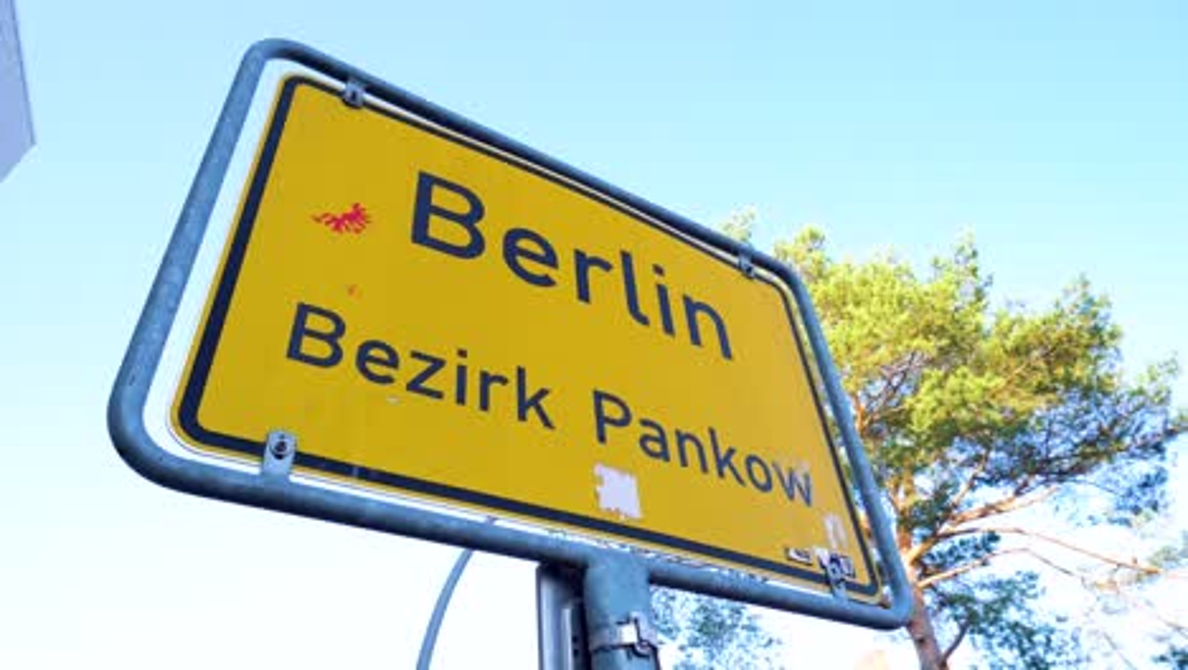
The longest measurement of the metal sign frame at (435, 521) is around 103.7 centimetres.
The z-distance from the camera to the metal sign frame at (435, 521) is 111.2 centimetres.
